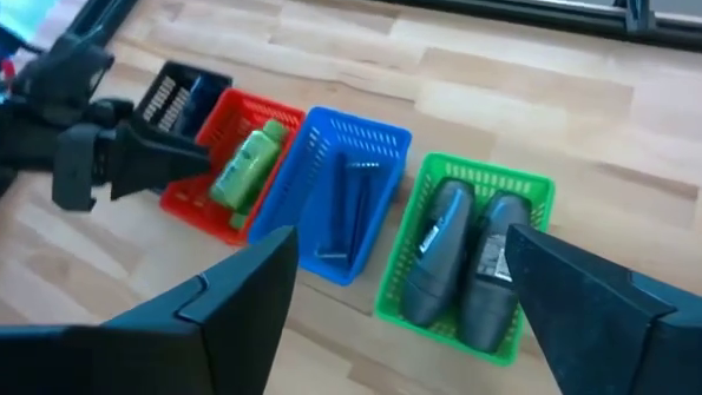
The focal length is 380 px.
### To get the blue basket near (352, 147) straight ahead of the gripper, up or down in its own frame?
Down.

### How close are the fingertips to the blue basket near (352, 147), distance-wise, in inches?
13 inches.

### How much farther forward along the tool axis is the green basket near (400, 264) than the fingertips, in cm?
19 centimetres.

